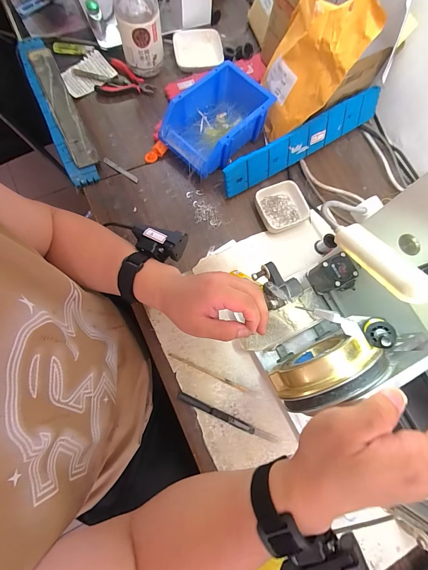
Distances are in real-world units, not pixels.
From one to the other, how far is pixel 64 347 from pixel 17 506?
0.155 metres

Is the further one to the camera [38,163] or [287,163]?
[38,163]

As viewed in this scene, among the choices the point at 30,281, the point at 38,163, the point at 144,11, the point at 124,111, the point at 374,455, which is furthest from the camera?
the point at 38,163

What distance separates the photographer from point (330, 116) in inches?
21.13

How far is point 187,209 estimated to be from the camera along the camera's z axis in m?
0.535

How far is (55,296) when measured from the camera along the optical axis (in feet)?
1.176

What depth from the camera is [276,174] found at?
22.28 inches

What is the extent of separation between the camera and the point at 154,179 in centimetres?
54.5

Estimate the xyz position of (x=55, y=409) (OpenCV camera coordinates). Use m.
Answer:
(-0.179, 0.141, 0.328)

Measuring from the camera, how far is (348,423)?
217mm

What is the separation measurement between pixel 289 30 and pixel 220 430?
68.3 centimetres

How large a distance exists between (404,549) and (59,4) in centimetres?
117.9

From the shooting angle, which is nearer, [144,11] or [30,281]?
[30,281]

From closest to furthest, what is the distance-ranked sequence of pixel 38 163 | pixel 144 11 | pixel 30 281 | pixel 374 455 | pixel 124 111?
pixel 374 455 → pixel 30 281 → pixel 144 11 → pixel 124 111 → pixel 38 163

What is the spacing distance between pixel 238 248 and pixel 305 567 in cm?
40.7

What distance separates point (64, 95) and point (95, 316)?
442 mm

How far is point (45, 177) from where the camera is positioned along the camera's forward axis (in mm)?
877

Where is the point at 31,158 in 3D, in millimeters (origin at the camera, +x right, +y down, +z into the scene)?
(-528, -365, 836)

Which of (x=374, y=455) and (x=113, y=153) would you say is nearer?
(x=374, y=455)

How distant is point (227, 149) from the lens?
0.501 meters

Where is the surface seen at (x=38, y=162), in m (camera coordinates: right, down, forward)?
(-0.514, -0.359, 0.849)

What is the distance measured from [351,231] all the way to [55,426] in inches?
14.03

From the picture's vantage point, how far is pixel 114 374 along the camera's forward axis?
0.435m
